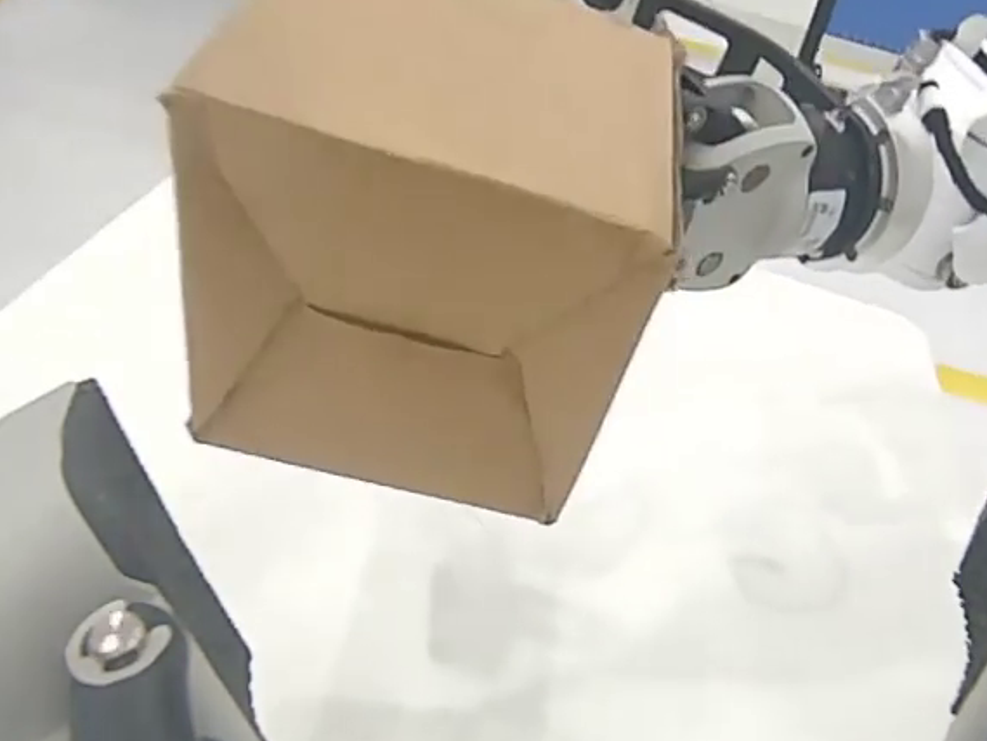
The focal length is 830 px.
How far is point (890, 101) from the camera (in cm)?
30.7
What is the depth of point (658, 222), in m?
0.128
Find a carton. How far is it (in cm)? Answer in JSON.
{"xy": [429, 170], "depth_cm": 12.0}
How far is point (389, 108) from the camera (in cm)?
12.4
